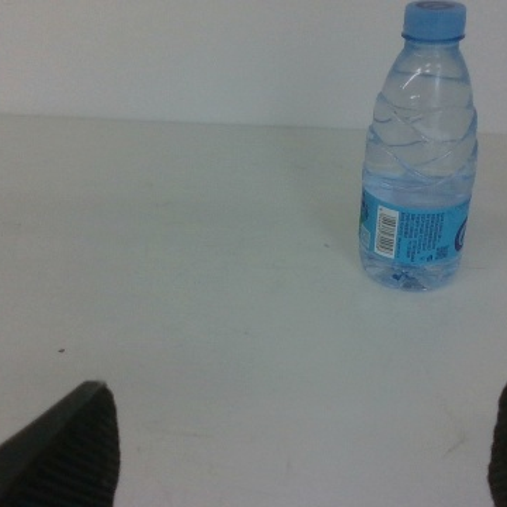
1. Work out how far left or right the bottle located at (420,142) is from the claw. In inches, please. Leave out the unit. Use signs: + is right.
2.7
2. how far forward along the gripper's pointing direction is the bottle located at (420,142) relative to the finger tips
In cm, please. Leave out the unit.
23.4
